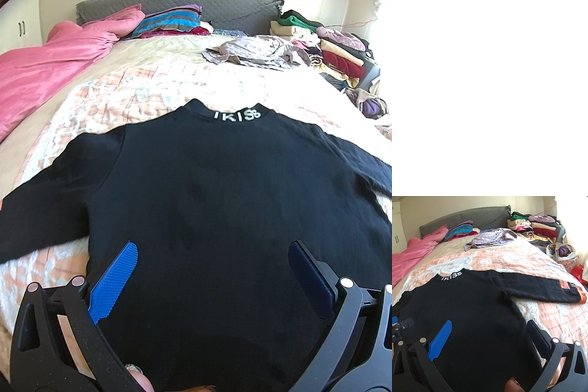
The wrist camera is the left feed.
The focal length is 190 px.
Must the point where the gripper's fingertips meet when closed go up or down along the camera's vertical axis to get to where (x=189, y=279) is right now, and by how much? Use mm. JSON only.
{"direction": "down", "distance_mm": 42}

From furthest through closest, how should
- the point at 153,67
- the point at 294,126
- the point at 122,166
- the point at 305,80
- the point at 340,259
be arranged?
the point at 305,80
the point at 153,67
the point at 294,126
the point at 122,166
the point at 340,259

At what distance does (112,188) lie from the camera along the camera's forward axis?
200mm

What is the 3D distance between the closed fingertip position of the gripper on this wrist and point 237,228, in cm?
5.9

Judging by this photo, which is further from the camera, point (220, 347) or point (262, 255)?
point (262, 255)

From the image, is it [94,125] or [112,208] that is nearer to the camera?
[112,208]

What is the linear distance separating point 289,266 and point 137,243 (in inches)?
5.94

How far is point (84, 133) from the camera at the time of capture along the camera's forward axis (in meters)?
0.231

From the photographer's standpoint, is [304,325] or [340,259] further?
[340,259]

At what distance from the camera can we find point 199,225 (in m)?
0.183

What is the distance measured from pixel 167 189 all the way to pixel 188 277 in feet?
0.320

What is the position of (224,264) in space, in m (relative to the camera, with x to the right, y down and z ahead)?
(0.025, 0.063, 0.162)

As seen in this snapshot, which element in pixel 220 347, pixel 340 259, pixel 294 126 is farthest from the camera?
pixel 294 126

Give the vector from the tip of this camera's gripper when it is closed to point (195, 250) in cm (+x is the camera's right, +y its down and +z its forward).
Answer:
(-1.2, 1.9, 3.8)

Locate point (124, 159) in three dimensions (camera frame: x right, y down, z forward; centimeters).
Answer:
(-9.4, -4.7, 22.7)

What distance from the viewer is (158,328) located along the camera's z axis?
12.7 cm

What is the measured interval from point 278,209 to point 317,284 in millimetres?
137

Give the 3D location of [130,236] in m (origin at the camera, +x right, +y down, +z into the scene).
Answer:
(-0.066, 0.039, 0.173)

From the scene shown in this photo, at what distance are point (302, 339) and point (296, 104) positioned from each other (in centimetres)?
49.2

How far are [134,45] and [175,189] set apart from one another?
1239 millimetres

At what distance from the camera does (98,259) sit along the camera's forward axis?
14.7 cm

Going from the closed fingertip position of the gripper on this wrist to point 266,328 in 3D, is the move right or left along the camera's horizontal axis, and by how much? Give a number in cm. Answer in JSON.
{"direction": "right", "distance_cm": 5.0}

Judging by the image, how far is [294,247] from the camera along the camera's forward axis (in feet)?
0.316

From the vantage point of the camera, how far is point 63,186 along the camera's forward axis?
20.3 cm

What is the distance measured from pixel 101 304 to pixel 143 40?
5.229 ft

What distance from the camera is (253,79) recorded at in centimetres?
44.7

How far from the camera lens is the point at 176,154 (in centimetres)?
23.6
